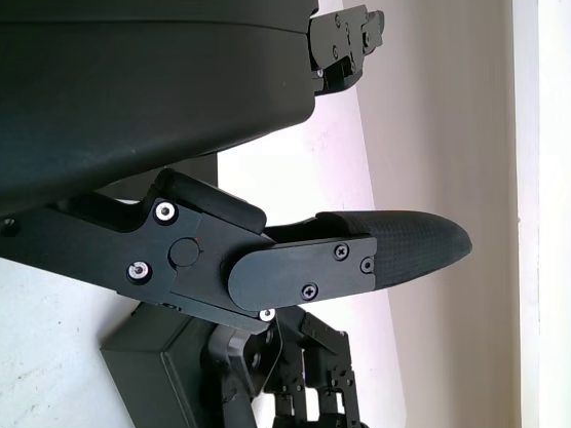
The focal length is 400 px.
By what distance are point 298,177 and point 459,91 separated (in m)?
0.20

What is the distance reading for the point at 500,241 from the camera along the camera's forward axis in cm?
44.6

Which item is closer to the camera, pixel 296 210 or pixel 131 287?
pixel 131 287

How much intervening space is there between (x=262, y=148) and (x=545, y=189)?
31.7 cm

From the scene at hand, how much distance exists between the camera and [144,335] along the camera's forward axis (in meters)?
0.18

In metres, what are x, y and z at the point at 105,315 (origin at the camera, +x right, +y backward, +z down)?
(-0.084, -0.186, 0.047)

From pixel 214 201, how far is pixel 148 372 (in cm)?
12.0

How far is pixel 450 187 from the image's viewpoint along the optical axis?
450mm

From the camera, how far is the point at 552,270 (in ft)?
1.50

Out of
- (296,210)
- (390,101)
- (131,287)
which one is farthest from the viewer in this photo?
(390,101)

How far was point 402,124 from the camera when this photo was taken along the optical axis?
0.45m

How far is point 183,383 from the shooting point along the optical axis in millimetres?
169

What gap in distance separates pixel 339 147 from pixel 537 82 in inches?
7.25

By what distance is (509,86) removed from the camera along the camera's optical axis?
372 millimetres

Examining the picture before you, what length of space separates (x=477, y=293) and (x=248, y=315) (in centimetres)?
47.4

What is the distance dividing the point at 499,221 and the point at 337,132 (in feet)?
0.66

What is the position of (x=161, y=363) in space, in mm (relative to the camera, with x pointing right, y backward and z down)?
(-50, -164, 61)

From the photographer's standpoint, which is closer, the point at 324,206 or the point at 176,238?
the point at 176,238

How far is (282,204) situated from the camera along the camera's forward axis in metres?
0.32

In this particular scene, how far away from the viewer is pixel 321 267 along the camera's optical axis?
90mm

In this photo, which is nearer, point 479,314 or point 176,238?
point 176,238

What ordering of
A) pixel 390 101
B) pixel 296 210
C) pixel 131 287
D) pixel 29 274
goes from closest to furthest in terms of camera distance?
pixel 131 287, pixel 29 274, pixel 296 210, pixel 390 101

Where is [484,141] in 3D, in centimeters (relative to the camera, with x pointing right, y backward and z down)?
(20.1, -40.8, -7.4)
